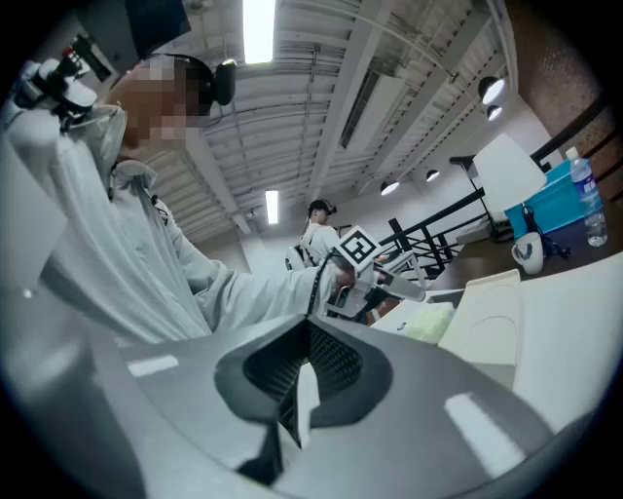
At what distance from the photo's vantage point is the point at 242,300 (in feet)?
0.874

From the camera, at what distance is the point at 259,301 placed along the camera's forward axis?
0.271 metres

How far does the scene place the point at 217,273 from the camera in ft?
0.941

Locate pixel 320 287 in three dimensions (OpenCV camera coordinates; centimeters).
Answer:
(1.5, 7.5, 26.6)

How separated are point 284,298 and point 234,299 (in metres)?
0.102

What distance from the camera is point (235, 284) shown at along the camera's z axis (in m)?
0.289

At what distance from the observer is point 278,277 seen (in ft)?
0.998

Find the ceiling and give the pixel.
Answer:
[321,89]

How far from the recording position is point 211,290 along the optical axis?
25.5 centimetres

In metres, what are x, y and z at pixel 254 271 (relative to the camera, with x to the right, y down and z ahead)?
(-1.480, 0.609, 3.588)

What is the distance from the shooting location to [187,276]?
0.237 m

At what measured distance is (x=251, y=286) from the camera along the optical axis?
0.941 feet
